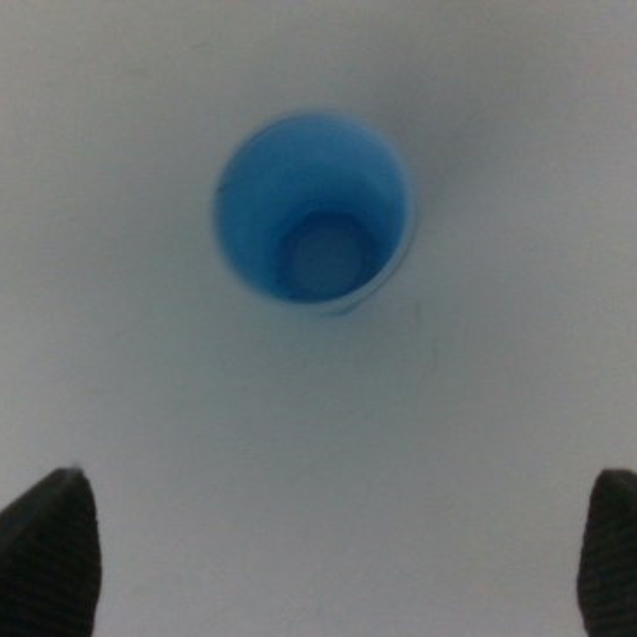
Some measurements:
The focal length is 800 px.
[request] How wide do my fingers need to spread to hold the cup @ (314, 211)?
[reply] ~2.7 inches
[request] At what distance from the camera does the cup @ (314, 211) appear?
[reply] ~13.5 inches
